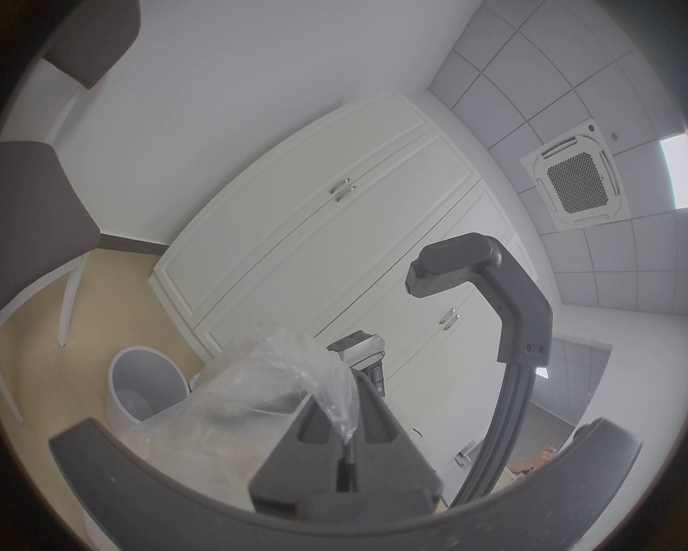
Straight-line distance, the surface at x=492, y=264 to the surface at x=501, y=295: 4 cm.
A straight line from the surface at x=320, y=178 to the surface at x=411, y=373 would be 101 cm long.
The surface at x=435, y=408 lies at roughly 83 cm from the camera.
